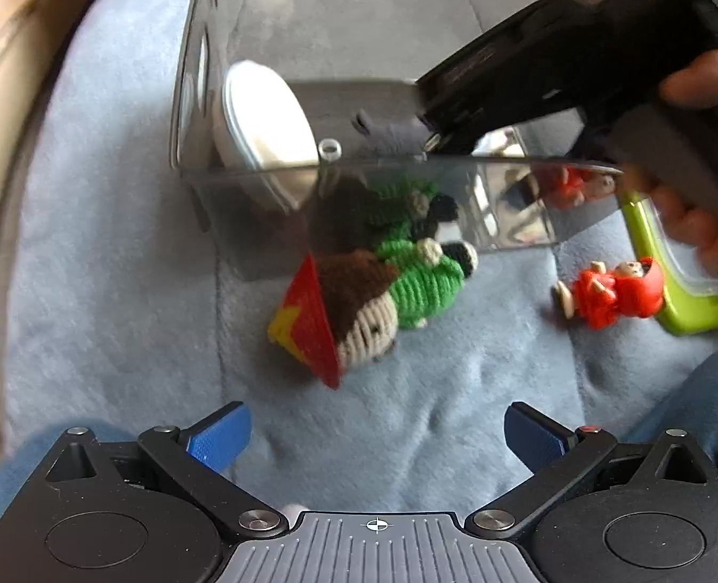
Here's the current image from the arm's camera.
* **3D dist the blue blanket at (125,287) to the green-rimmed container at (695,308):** 479 mm
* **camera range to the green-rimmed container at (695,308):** 279 mm
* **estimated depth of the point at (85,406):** 207 mm
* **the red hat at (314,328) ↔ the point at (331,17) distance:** 334 mm
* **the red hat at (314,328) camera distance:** 189 mm
